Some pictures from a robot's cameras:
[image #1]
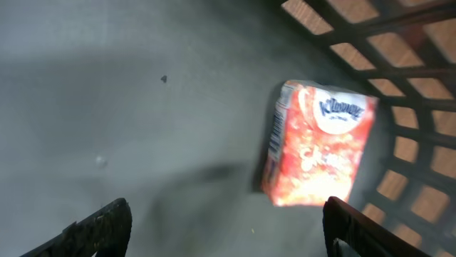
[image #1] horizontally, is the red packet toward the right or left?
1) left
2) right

2) right

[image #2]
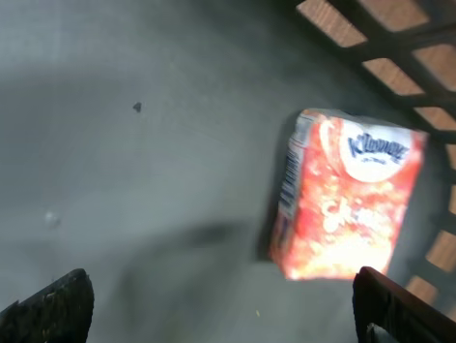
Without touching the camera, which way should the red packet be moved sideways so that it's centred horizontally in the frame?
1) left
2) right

1) left

